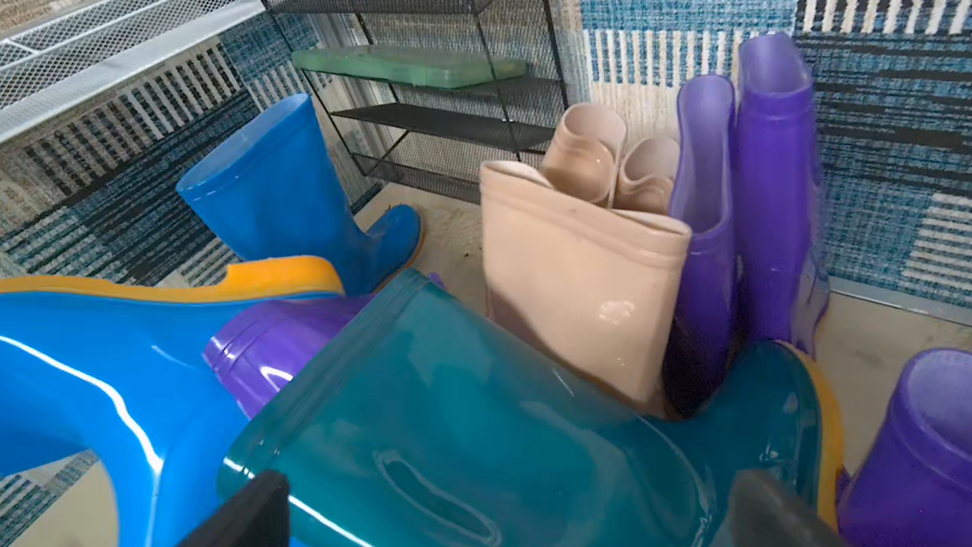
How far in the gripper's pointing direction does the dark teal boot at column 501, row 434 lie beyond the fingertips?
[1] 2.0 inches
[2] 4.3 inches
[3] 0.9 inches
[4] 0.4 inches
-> 2
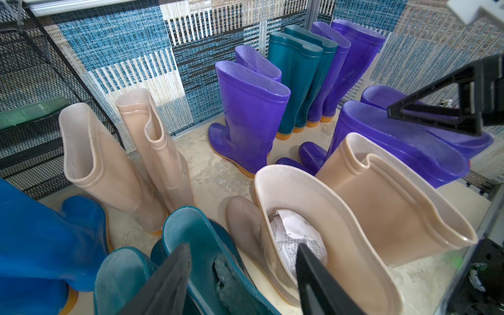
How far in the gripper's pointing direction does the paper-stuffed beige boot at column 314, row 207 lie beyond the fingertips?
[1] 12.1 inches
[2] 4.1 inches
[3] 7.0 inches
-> 2
